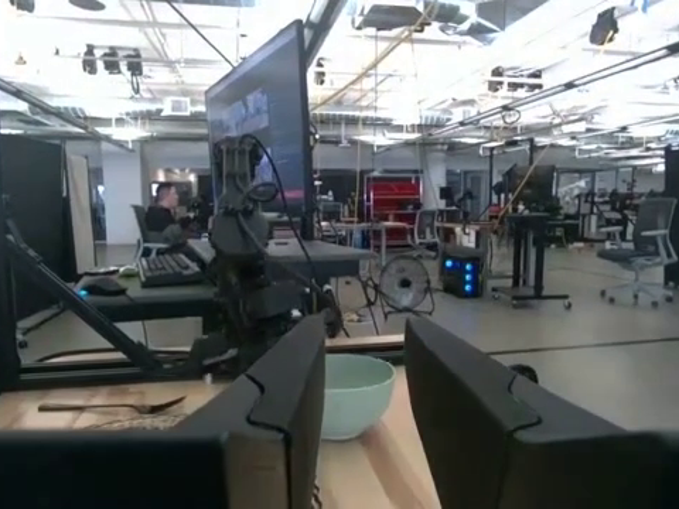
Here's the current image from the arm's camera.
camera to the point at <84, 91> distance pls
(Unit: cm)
494.5cm
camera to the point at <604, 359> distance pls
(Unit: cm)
346.5cm
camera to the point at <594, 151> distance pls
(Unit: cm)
608.0cm
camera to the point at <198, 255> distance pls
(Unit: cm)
138.2cm
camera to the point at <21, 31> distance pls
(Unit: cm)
468.1cm
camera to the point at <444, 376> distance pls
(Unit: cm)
8.0cm
